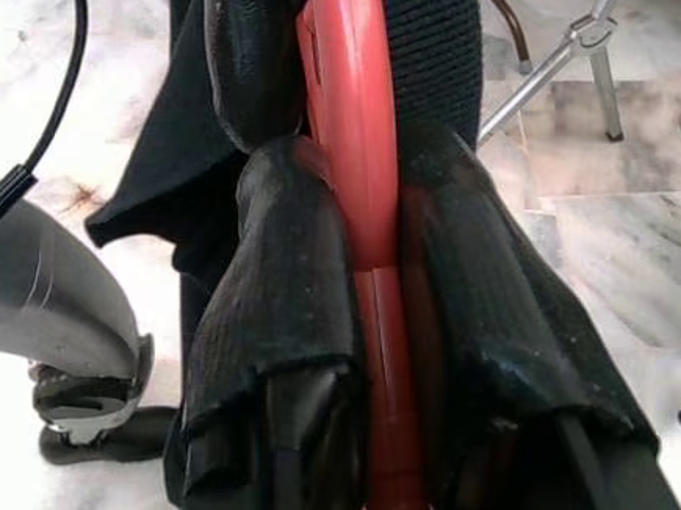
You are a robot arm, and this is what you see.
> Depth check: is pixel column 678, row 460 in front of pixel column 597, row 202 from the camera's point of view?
Yes.
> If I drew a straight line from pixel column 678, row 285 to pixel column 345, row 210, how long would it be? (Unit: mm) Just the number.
1176
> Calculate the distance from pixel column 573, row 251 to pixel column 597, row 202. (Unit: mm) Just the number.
134
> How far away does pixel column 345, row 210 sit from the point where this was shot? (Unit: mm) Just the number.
75
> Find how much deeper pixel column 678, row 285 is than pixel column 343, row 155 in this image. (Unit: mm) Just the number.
1029
